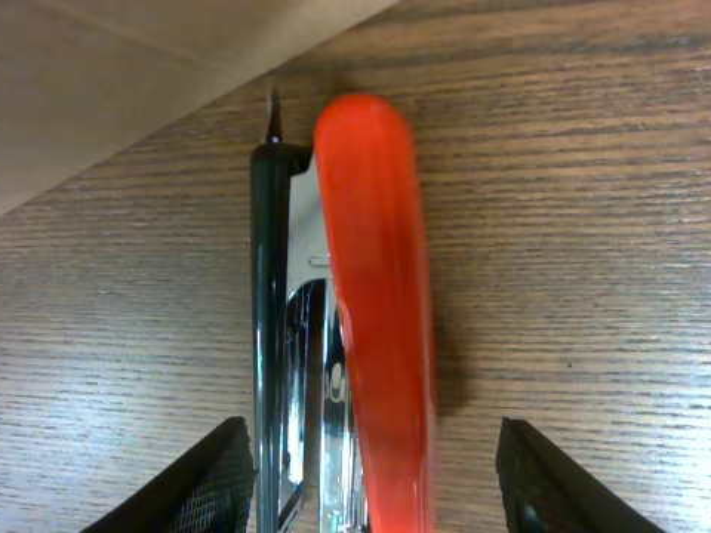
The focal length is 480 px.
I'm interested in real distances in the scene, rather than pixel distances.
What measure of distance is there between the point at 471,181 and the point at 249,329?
0.07 metres

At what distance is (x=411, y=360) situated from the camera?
0.09m

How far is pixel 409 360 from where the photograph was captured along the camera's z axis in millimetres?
92

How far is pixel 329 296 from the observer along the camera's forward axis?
9.5 centimetres

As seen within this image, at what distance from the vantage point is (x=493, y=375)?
108 millimetres

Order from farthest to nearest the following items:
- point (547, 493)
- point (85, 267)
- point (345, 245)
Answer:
1. point (85, 267)
2. point (345, 245)
3. point (547, 493)

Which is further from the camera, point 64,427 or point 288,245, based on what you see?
point 64,427

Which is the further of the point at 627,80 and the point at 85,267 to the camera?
the point at 85,267

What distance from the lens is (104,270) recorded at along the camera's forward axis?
12.9 cm

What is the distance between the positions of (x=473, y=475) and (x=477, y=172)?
0.07m

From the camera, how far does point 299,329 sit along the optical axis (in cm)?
9.9

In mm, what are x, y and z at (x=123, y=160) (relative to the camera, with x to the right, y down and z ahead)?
(-58, -26, 122)

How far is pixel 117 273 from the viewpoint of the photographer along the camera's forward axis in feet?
0.42

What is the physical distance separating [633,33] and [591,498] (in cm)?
8.4

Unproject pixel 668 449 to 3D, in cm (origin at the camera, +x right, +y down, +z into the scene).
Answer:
(6.9, 4.0, 10.1)

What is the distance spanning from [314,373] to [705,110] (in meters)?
0.09

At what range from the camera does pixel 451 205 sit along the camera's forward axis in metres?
0.10
